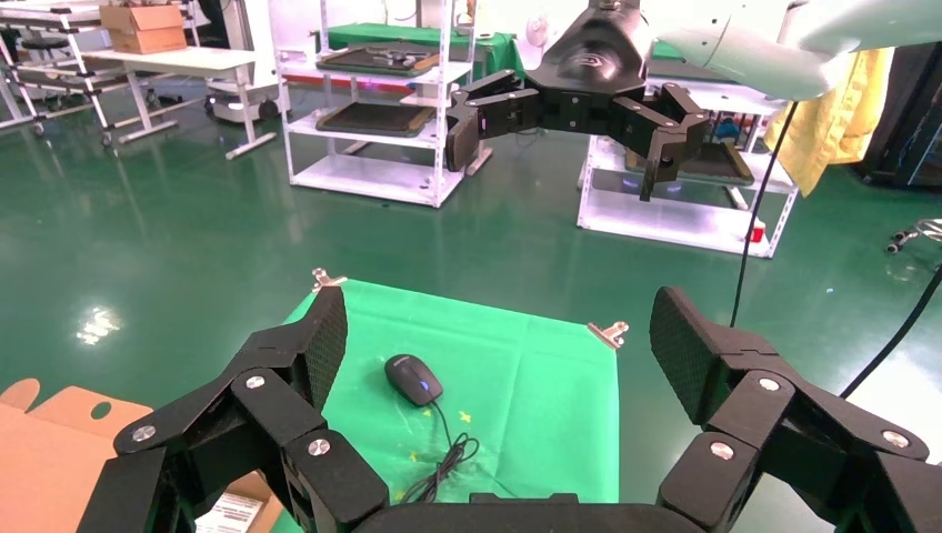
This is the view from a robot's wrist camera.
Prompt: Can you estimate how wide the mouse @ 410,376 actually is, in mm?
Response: 56 mm

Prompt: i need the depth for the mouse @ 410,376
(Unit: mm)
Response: 725 mm

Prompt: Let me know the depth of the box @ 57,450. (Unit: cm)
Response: 60.9 cm

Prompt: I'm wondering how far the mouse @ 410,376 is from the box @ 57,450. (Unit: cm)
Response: 45.6 cm

